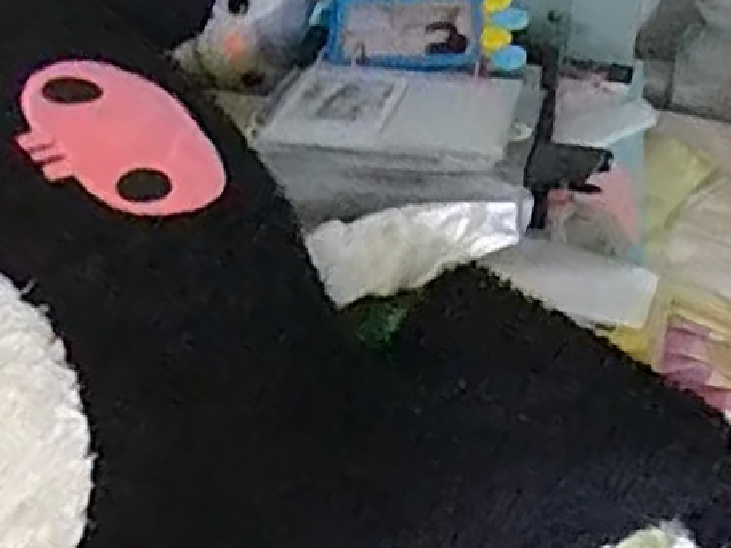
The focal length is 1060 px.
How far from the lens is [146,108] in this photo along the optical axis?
18.98 inches

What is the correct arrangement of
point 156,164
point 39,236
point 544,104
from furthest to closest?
point 544,104 > point 156,164 > point 39,236

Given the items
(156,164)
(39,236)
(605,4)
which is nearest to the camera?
(39,236)

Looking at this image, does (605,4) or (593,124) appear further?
(605,4)

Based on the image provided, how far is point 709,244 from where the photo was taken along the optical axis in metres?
0.740

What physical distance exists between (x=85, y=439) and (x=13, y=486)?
2.8 centimetres

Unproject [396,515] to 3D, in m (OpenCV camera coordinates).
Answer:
(0.014, 0.107, 0.467)

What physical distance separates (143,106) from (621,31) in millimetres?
476

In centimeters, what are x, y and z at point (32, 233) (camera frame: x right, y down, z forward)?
(-12.6, -1.5, 41.6)

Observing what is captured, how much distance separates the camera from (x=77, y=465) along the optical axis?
378 mm

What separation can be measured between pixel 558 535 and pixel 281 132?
27.4cm

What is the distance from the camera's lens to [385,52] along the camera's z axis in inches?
28.31

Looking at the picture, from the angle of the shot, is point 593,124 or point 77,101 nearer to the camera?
point 77,101

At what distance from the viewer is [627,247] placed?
0.625m

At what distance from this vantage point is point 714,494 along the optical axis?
0.513 m

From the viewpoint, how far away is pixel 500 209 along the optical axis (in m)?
0.571

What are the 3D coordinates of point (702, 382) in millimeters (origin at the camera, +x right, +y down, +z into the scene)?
(210, 67, 645)

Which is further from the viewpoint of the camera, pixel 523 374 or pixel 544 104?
pixel 544 104

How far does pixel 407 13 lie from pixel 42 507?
473 millimetres

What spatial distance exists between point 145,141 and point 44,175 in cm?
5.0

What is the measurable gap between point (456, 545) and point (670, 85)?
50.5 centimetres

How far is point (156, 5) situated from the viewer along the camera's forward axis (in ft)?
2.050

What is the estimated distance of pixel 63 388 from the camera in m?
0.385
